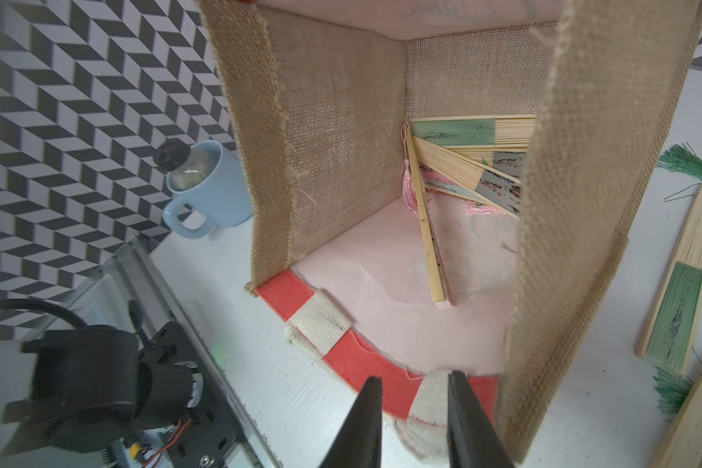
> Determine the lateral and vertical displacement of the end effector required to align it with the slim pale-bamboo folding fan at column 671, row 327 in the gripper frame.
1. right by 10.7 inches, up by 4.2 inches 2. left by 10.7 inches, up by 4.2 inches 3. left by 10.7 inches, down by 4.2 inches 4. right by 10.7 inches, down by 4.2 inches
4
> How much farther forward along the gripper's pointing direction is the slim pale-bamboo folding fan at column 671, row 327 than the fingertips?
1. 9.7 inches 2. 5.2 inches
2
